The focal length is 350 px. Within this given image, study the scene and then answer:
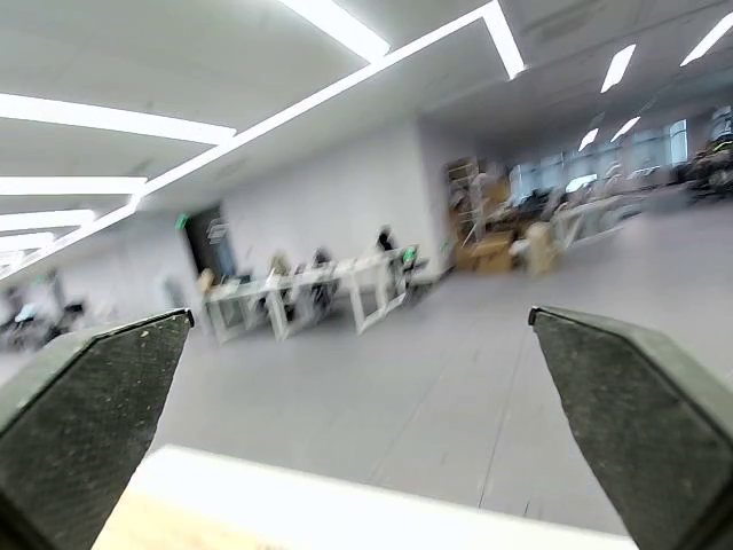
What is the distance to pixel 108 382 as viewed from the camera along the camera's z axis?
0.068 meters

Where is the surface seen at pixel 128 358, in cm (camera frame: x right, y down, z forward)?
(-4.9, 1.3, 7.4)

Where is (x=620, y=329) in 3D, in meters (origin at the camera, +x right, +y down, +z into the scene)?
(0.049, 0.006, 0.066)

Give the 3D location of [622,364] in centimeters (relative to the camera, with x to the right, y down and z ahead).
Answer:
(4.7, 1.2, 6.3)

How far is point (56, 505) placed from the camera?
0.183 ft

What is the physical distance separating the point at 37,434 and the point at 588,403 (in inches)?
3.88

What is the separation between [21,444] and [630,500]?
0.112 m

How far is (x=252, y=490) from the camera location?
0.524m

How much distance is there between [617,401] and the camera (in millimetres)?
64

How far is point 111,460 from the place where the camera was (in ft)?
0.227

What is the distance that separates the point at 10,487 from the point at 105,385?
0.85 inches

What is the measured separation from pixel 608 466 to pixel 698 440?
18mm

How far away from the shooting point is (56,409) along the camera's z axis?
57mm

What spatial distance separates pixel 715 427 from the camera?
49mm

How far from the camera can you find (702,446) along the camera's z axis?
0.170 ft

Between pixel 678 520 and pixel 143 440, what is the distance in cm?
10.9

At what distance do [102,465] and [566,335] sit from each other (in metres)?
0.099

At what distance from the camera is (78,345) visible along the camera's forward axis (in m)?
0.065
